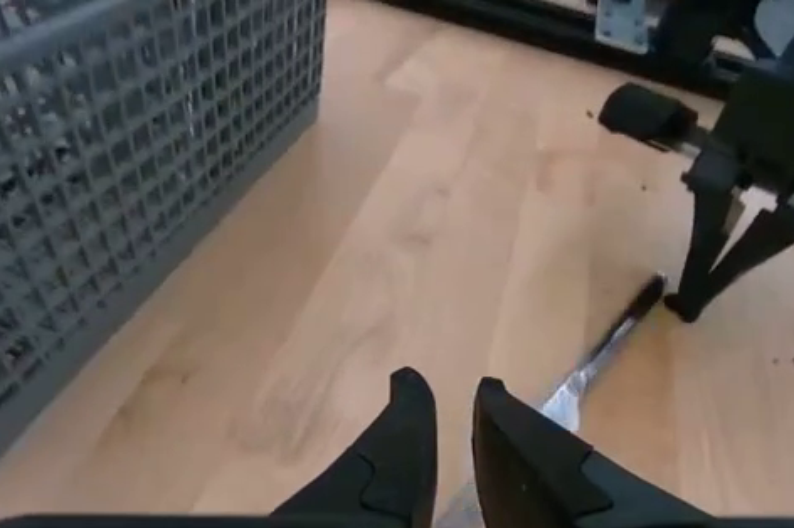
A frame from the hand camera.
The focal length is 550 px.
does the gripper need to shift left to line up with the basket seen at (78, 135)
yes
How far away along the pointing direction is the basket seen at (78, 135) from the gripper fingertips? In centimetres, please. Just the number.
10.2
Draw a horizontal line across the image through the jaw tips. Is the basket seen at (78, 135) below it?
no
